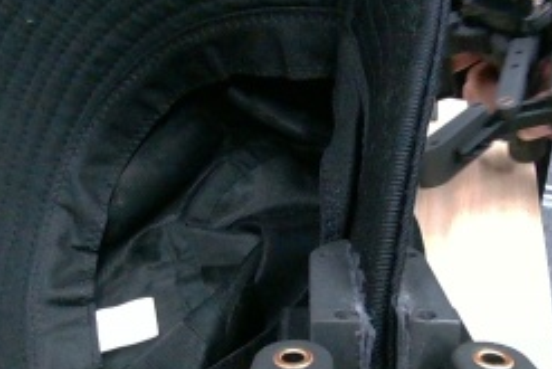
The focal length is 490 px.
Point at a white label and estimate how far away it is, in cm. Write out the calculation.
Pixel: (126, 323)
Opposite edges: (96, 333), (154, 316)
Span in pixels = √((154 − 96)² + (333 − 316)²) = 60 px
Actual span ≈ 2.9 cm
Depth = focal length × actual span ÷ span in pixels = 490 × 2.9 ÷ 60 = 23.7 cm
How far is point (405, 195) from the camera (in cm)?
8.6
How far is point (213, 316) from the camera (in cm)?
24.1
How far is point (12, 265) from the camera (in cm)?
21.9
